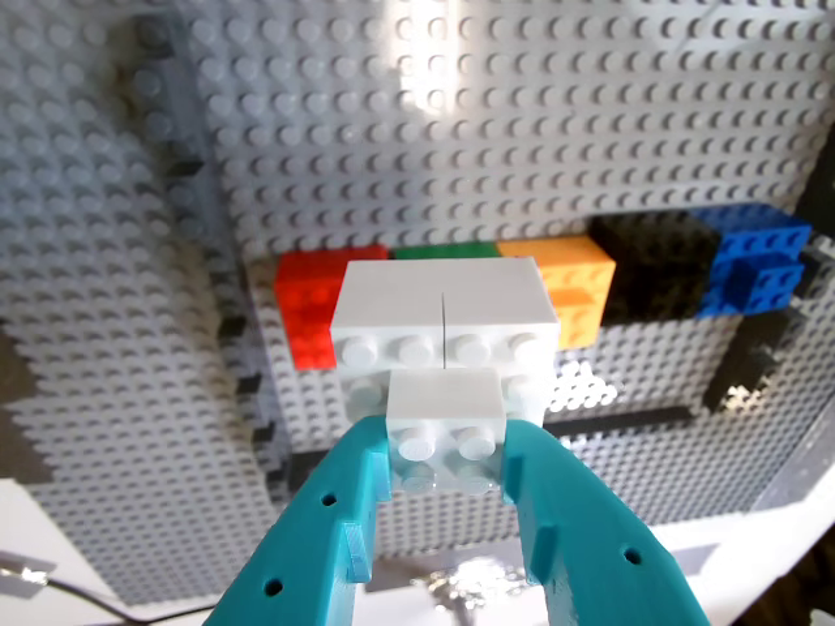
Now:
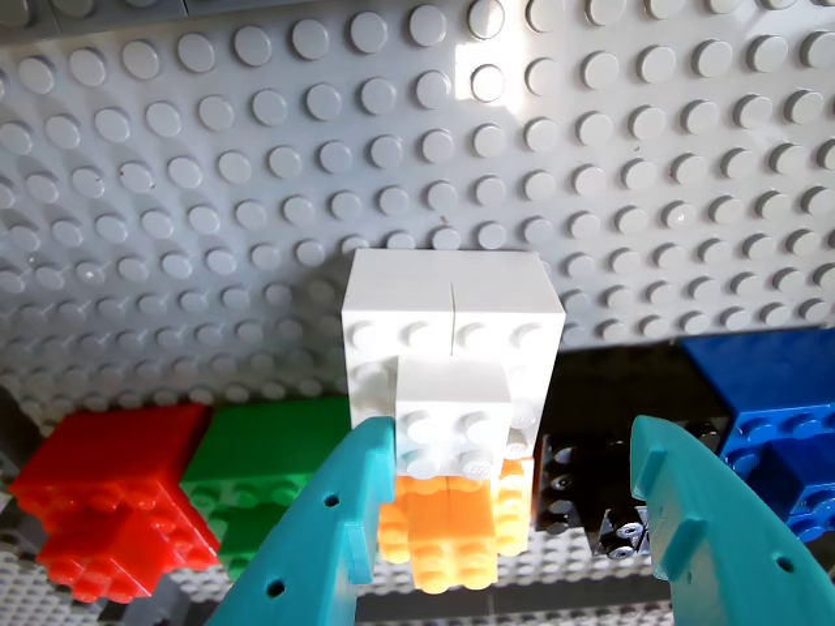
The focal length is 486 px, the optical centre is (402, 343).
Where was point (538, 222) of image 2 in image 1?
[623, 117]
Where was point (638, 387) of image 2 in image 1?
[666, 228]
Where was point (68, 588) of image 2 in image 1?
[252, 399]
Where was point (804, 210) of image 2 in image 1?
[755, 123]
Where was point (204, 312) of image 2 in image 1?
[406, 170]
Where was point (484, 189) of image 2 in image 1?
[599, 92]
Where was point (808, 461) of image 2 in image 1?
[759, 262]
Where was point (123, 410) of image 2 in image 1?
[323, 249]
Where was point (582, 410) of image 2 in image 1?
[639, 238]
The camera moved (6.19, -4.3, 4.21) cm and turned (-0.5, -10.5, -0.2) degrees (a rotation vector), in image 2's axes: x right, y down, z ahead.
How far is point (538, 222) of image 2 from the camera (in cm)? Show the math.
Match in image 1: (623, 117)
Lens distortion: small
Without the rotation = (623, 117) rotated by (0.5, 10.5, 0.2) degrees = (744, 87)
Parallax in x = 744 - 538 = 206 px
Pixels from centre = 744 - 402 = 342 px
Depth = (focal length * move right - pixels from centre * move ahead) / parallax = (486 * 6.19 - 342 * 4.21) / 206 = (3008.34 - 1439.82) / 206 = 1568.52 / 206 = 7.6 cm
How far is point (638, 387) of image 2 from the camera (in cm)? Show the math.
Match in image 1: (666, 228)
Lens distortion: small
Without the rotation = (666, 228) rotated by (0.5, 10.5, 0.2) degrees = (797, 209)
Parallax in y = 209 - 387 = -178 px
Pixels from centre = 209 - 343 = -134 px
Depth = (focal length * move down - pixels from centre * move ahead) / parallax = (486 * (-4.3) - (-134) * 4.21) / (-178) = (-2089.8 - (-564.14)) / (-178) = -1525.66 / (-178) = 8.6 cm
